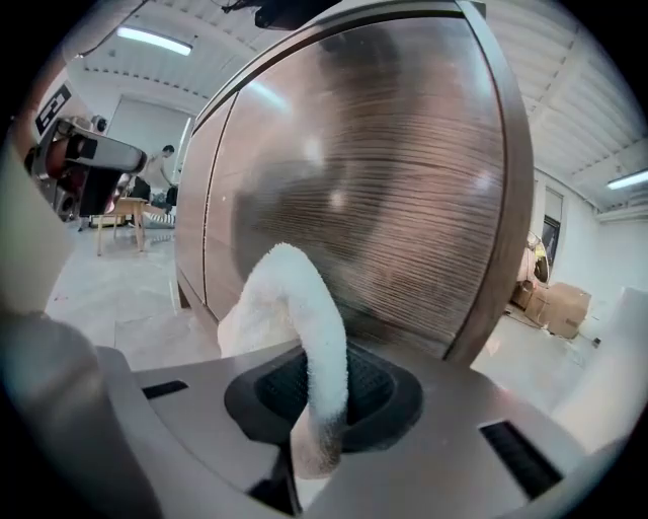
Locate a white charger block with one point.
This photo doesn't show any white charger block.
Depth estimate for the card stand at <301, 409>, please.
I can't answer that: there isn't a card stand in the photo.
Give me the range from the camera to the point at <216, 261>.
26 cm.
